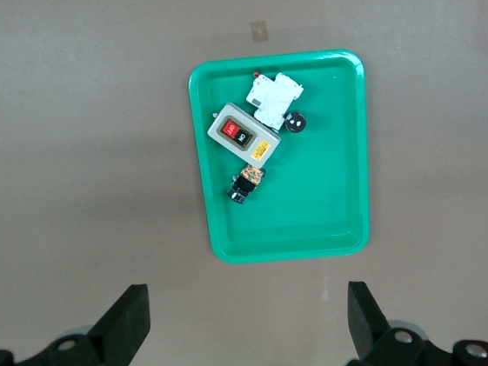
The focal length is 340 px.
Depth to the green tray at (330, 202), please. Report lengths in cm. Return JSON.

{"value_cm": 57.4}

Can you estimate how wide the green tray at (330, 202) actually is? Report lengths in cm. Return JSON.

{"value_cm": 26.6}

What's the range from the camera to the switch box at (244, 134)? Report lengths in cm. Return JSON.

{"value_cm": 49.6}

